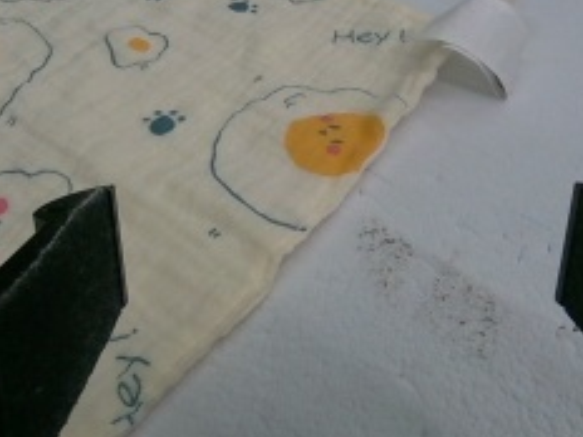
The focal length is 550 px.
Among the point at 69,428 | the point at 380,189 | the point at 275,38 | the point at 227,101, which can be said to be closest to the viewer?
the point at 69,428

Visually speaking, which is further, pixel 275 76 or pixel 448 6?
pixel 448 6

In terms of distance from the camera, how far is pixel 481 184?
0.625ft

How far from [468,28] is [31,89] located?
0.187 m

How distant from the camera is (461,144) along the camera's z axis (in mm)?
203

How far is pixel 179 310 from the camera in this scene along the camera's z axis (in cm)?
16.4

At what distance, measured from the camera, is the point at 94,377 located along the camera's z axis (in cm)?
15.2

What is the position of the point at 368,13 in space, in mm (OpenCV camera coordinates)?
(37, -98, 258)

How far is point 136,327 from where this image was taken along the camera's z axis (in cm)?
16.1

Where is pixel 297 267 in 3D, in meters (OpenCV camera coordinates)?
(0.002, 0.015, 0.172)

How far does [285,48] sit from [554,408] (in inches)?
6.86

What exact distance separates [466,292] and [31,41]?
224mm

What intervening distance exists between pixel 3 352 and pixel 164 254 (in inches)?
4.40

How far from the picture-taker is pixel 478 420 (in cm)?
14.3

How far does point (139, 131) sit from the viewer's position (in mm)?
212

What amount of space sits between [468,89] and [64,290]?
188mm

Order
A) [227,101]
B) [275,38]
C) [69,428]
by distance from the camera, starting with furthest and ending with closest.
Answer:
[275,38], [227,101], [69,428]

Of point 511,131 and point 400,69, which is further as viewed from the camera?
point 400,69

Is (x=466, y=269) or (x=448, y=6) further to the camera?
(x=448, y=6)

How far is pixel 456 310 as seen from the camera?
162 millimetres

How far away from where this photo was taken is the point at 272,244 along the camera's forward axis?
177 mm

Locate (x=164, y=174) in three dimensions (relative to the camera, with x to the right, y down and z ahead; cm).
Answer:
(-4.6, -1.6, 19.8)

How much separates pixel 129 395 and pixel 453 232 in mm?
110
